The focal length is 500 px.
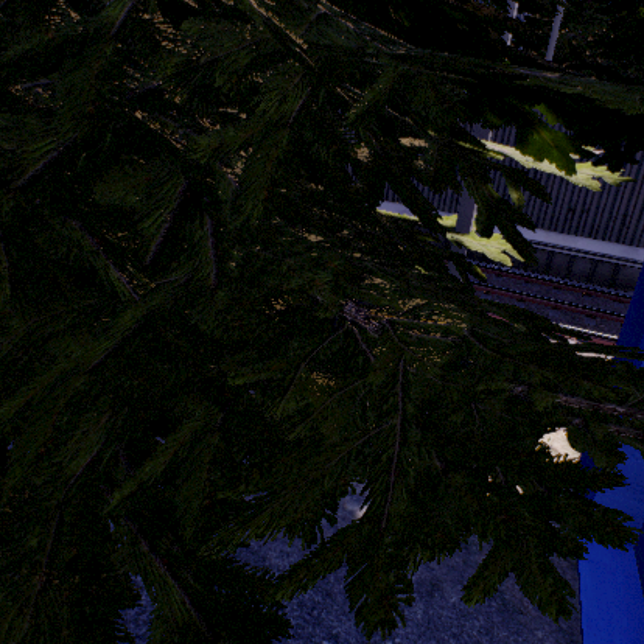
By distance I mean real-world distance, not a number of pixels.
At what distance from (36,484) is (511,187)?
3.18 meters

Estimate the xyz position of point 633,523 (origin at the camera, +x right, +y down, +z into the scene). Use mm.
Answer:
(2849, 1835, 4236)

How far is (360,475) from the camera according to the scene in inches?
44.8

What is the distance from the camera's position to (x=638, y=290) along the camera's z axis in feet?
14.3

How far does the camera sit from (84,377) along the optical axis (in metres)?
1.57

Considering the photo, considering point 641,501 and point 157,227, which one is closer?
point 157,227

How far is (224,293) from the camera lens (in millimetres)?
2001

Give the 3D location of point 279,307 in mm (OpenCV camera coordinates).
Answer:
(-187, -71, 2374)

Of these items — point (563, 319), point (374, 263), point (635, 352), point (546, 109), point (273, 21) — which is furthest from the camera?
point (563, 319)

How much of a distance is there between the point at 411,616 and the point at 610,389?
3.14 m

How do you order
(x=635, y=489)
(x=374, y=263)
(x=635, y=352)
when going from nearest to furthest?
(x=635, y=352) < (x=374, y=263) < (x=635, y=489)

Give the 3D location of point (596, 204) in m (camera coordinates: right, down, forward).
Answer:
(5.80, -2.48, 9.88)

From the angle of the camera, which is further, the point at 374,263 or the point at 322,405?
the point at 374,263

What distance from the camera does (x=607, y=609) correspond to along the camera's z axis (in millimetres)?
3688

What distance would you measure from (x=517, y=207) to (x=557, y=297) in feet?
32.0

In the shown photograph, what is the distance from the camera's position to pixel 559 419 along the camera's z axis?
5.66 ft

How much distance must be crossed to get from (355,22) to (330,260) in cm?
154

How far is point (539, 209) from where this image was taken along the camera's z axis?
34.1ft

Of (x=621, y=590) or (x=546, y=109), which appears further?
(x=621, y=590)

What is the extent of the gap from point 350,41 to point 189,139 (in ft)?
3.55

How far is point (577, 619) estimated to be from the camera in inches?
143

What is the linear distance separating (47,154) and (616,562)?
506cm

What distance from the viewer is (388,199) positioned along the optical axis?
38.9 ft
